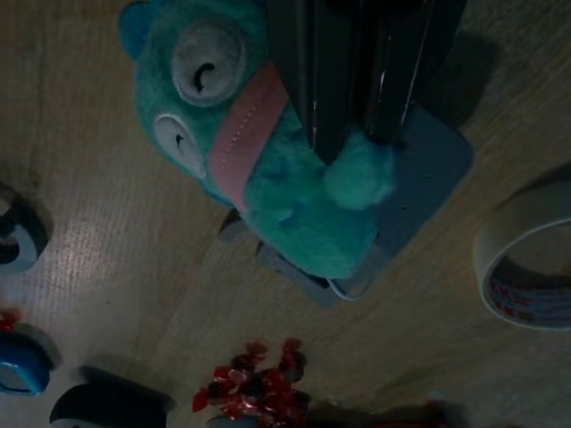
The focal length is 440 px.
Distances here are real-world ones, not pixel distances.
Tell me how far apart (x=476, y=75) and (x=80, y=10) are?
0.472ft

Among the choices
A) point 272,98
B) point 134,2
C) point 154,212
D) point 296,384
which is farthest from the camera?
point 296,384

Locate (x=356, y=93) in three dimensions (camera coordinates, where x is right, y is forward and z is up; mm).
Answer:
(14, 85, 24)

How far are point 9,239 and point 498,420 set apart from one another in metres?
0.385

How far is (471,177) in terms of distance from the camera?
0.612 ft

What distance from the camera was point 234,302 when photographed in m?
0.279

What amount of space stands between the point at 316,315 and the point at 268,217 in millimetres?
182

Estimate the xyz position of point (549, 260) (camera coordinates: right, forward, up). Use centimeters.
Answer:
(13.6, 21.8, -2.4)

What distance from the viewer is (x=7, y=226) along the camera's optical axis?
0.231 m

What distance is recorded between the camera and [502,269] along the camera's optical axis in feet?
0.738

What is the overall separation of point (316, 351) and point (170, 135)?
22.4 centimetres

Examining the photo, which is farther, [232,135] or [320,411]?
[320,411]

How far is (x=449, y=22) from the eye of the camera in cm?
6.6

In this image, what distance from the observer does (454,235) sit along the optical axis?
0.212 meters

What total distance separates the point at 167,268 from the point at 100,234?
0.136 feet

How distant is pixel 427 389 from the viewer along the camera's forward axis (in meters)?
0.331

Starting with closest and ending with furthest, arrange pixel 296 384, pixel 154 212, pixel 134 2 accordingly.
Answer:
pixel 134 2, pixel 154 212, pixel 296 384

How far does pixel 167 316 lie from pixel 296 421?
163mm

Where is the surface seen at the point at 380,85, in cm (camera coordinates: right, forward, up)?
(1.7, 7.6, 2.3)

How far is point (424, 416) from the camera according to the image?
36.4cm

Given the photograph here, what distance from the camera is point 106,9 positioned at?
156 millimetres

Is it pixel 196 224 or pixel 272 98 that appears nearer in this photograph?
pixel 272 98

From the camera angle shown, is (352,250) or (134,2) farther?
(134,2)
